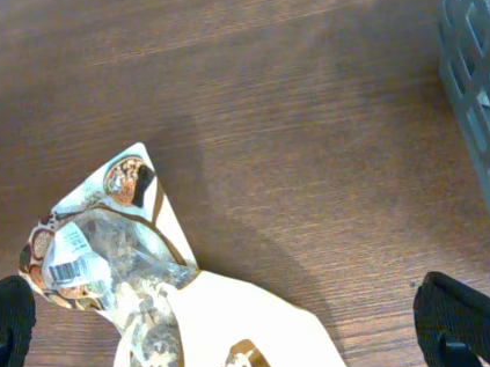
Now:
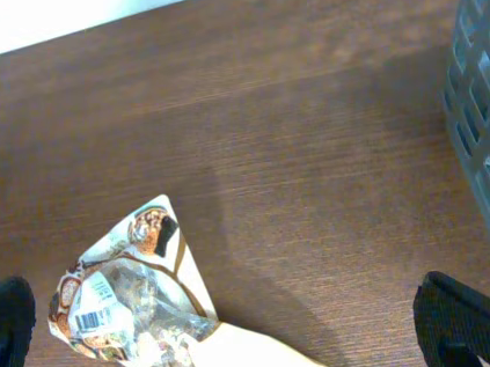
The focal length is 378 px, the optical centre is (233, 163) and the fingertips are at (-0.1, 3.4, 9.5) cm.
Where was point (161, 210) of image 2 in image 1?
[137, 158]
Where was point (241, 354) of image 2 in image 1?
[222, 301]
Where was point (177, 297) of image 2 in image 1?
[156, 247]
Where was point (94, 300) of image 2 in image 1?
[68, 250]
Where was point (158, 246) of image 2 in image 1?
[135, 196]
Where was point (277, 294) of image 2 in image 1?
[259, 243]
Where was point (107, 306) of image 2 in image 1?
[81, 256]
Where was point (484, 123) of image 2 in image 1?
[481, 52]
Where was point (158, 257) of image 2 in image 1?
[135, 208]
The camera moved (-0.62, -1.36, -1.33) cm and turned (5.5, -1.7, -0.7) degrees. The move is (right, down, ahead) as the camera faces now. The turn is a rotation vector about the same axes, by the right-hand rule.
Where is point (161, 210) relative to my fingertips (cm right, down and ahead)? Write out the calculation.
In image 1: (137, 158)
Lens distortion: small
Corrected for the turn = (137, 158) rotated by (-5.5, 1.7, 0.7) degrees = (148, 193)
Shift in y = 193 - 210 = -17 px
Pixels from centre = 193 - 163 = 30 px
Depth = (focal length * move down - pixels from centre * move ahead) / shift = (378 * (-1.36) - 30 * (-1.33)) / (-17) = (-514.08 - (-39.9)) / (-17) = -474.18 / (-17) = 27.9 cm
Right of the camera = (x - centre x) * depth / focal length = (161 - 233) * 27.9 / 378 = -5.3 cm
Down from the camera = (y - centre y) * depth / focal length = (210 - 163) * 27.9 / 378 = 3.5 cm
From the fingertips = (right, down, depth) - fingertips = (-5.3, 3.5, 27.9) - (-0.1, 3.4, 9.5) = (-5.2, 0.1, 18.4) cm
Between the fingers? no
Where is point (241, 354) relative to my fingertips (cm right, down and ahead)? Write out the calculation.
In image 1: (222, 301)
Lens distortion: small
Corrected for the turn = (222, 301) rotated by (-5.5, 1.7, 0.7) degrees = (231, 344)
Shift in x = 231 - 241 = -10 px
Pixels from centre = 231 - 233 = -2 px
Depth = (focal length * move right - pixels from centre * move ahead) / shift = (378 * (-0.62) - (-2) * (-1.33)) / (-10) = (-234.36 - 2.66) / (-10) = -237.02 / (-10) = 23.7 cm
Right of the camera = (x - centre x) * depth / focal length = (241 - 233) * 23.7 / 378 = 0.5 cm
Down from the camera = (y - centre y) * depth / focal length = (354 - 163) * 23.7 / 378 = 12.0 cm
From the fingertips = (right, down, depth) - fingertips = (0.5, 12.0, 23.7) - (-0.1, 3.4, 9.5) = (0.6, 8.6, 14.2) cm
Between the fingers? no
